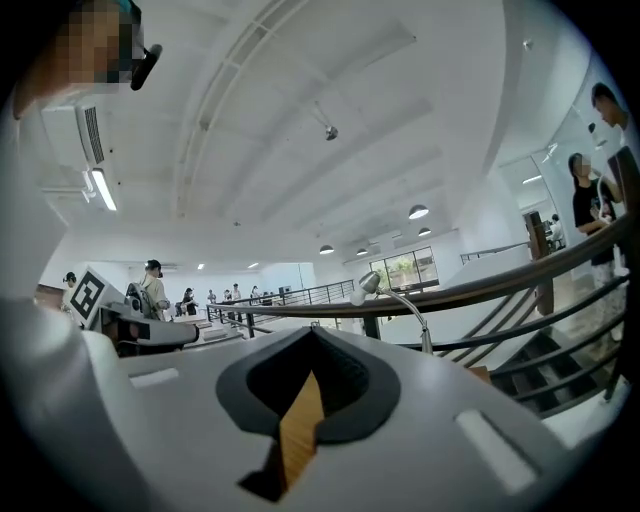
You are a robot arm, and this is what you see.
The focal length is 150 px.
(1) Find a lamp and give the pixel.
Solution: (373, 283)
